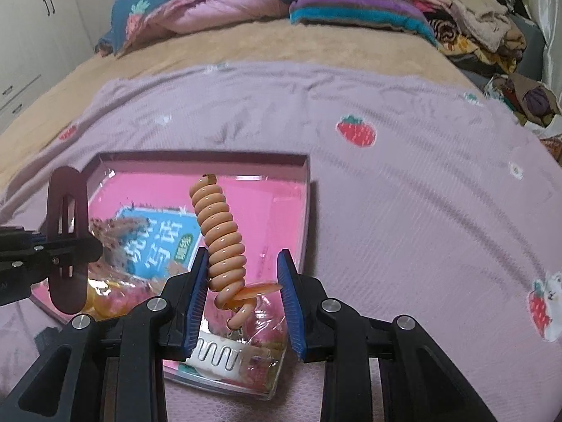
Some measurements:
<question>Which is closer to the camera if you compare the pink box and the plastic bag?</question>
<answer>the plastic bag</answer>
